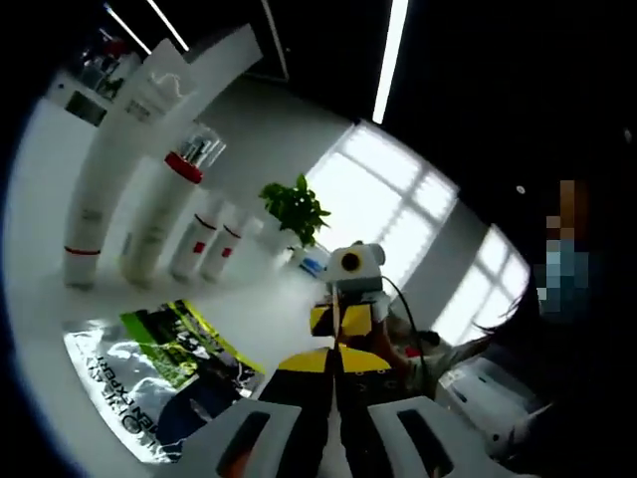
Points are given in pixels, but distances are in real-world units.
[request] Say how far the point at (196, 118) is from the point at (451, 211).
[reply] Around 3.60 meters
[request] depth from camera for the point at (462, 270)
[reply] Around 2.39 meters
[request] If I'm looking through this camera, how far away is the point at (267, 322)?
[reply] Around 0.31 meters
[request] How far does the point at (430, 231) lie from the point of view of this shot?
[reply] Around 2.49 meters
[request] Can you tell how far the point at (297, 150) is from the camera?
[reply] Around 2.57 meters
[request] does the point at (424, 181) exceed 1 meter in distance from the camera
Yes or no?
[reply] Yes
